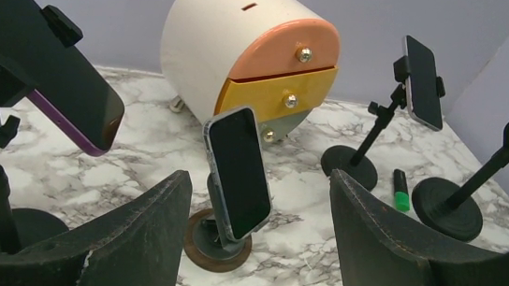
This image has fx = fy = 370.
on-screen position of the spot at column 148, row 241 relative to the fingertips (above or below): below
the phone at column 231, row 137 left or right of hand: left
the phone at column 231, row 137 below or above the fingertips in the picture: above
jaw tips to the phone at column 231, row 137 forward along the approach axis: 175 mm
